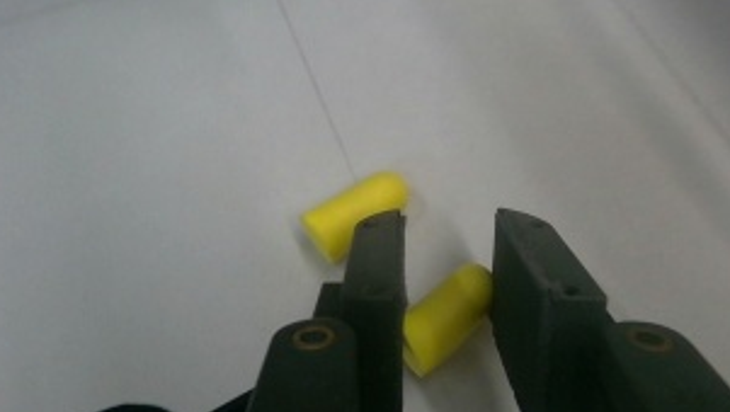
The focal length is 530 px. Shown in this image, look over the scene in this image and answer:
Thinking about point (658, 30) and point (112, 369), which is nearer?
point (112, 369)

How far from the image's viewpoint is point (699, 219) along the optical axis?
0.398 ft

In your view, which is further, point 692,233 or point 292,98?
point 292,98

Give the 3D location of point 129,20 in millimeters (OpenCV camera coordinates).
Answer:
(-67, -53, 159)

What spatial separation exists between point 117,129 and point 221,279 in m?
0.052

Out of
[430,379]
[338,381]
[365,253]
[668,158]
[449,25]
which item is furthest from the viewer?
[449,25]

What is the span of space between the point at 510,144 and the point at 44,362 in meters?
0.118

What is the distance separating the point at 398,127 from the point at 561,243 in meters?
0.066

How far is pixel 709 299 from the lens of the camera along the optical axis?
113 mm

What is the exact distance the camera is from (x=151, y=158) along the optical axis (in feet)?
0.450

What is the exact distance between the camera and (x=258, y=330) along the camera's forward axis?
116 millimetres

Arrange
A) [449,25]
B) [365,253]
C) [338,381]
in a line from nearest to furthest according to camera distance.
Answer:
1. [338,381]
2. [365,253]
3. [449,25]

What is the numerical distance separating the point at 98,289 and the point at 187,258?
0.021 m

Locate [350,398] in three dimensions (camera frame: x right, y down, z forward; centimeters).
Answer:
(-0.2, 2.1, 5.8)

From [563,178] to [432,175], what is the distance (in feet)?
0.107

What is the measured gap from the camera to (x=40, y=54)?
15.5cm

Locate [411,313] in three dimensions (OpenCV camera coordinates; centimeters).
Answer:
(0.9, 2.2, 10.4)

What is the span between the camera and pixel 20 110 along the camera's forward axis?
0.147m

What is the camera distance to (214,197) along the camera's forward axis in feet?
0.431

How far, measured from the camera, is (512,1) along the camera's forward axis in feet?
0.510

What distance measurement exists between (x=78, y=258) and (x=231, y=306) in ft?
0.127

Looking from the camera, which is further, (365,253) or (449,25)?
(449,25)

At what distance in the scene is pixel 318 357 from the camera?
0.212ft
